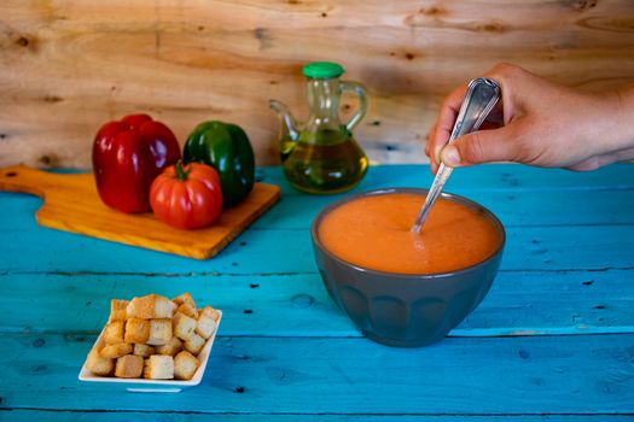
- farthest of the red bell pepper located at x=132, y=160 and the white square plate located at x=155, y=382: The red bell pepper.
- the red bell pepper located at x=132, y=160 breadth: 102 millimetres.
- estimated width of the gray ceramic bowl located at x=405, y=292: 125 millimetres.
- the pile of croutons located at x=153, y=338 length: 109 millimetres.
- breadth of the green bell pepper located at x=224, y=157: 89 millimetres.
